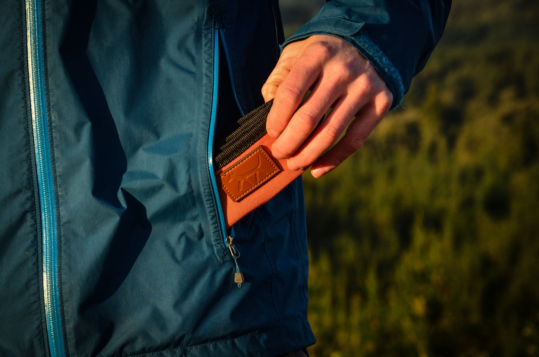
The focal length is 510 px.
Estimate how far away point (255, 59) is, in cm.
45.1
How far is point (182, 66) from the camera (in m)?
0.41
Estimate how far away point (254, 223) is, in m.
0.43
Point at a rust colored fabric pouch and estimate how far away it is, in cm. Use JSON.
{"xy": [249, 166], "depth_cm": 41.8}
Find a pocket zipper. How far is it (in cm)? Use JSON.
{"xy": [212, 132], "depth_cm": 40.0}
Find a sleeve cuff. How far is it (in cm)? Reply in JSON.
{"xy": [359, 44], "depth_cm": 40.0}
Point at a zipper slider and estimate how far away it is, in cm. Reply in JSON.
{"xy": [235, 257], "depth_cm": 40.4}
